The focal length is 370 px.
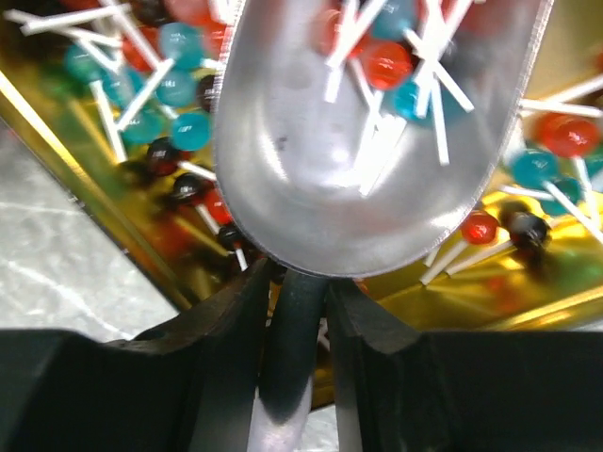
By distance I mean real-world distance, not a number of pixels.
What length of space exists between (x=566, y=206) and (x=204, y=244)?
0.136 m

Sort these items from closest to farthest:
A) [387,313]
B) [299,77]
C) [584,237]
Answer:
[387,313], [299,77], [584,237]

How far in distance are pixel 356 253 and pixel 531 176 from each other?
0.070 m

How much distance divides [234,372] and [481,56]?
105 millimetres

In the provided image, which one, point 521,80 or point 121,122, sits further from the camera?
point 121,122

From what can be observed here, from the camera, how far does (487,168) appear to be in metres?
0.102

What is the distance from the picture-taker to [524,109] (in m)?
0.123

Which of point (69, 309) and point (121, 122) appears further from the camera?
point (69, 309)

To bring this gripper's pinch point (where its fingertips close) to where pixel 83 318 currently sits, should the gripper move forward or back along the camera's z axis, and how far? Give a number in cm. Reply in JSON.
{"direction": "forward", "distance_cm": 5.6}

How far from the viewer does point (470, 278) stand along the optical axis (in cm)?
14.9

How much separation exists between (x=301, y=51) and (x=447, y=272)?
4.17 inches

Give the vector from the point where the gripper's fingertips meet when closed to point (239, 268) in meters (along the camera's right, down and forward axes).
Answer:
(-0.024, 0.001, 0.009)

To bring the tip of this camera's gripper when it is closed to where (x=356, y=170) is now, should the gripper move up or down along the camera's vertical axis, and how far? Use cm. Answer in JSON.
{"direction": "up", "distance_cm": 3.6}

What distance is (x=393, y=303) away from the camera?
162 mm

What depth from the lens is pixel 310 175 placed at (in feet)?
0.400

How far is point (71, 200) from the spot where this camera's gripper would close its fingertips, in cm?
11.1

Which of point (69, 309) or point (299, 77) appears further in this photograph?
point (69, 309)

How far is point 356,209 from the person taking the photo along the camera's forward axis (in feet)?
0.387

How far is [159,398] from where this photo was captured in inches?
2.04

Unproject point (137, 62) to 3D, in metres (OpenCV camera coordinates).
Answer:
(-0.054, -0.051, 0.116)

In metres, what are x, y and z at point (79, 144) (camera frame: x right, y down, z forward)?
(-0.073, -0.025, 0.117)

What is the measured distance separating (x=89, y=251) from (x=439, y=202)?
6.55 inches

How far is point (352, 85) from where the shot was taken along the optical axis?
0.117m

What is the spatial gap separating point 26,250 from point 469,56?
215 millimetres

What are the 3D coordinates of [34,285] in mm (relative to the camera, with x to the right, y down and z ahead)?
(-148, 33, 197)

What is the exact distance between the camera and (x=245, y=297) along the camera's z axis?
103 mm

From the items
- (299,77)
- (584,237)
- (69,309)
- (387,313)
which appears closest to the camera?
(387,313)
